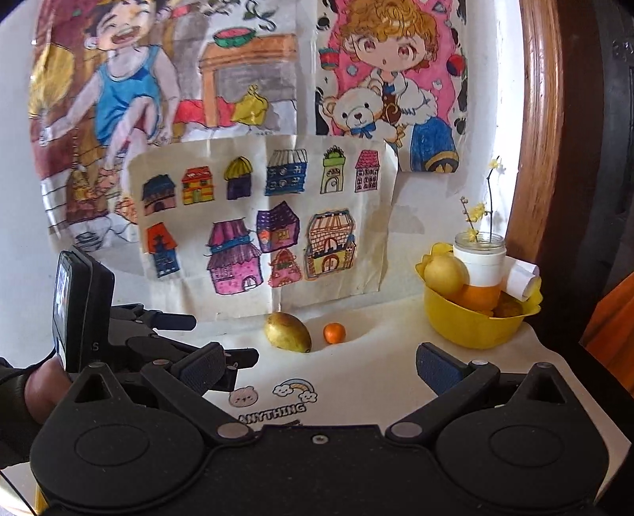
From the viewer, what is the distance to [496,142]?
0.420 metres

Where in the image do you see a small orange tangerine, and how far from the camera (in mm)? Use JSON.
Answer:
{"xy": [334, 332], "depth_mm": 428}

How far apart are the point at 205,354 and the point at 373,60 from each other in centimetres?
39.7

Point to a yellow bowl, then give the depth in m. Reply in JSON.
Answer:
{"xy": [468, 330], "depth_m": 0.369}

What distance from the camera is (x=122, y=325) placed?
0.221m

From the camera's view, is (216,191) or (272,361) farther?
(272,361)

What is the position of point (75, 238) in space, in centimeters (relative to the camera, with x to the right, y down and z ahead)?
(-33.7, -4.9, 30.4)

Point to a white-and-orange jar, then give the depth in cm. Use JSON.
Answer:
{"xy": [480, 262], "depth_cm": 36.3}

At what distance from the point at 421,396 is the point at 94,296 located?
1.199 ft

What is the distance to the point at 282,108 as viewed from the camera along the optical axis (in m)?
0.321

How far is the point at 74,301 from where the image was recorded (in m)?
0.134

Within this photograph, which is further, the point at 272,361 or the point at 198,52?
the point at 272,361

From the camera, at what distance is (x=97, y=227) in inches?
12.32

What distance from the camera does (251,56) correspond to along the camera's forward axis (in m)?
0.276

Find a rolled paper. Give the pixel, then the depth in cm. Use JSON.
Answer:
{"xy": [523, 280], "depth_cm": 36.8}

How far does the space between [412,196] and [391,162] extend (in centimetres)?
7.6

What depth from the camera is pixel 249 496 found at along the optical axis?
0.038m

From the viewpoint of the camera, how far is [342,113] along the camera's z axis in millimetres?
347

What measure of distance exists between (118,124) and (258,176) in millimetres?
196

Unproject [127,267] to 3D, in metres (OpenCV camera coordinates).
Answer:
(-0.270, -0.010, 0.354)

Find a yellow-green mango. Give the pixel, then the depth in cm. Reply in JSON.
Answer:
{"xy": [288, 332], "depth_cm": 40.2}

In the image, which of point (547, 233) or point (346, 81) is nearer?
point (346, 81)
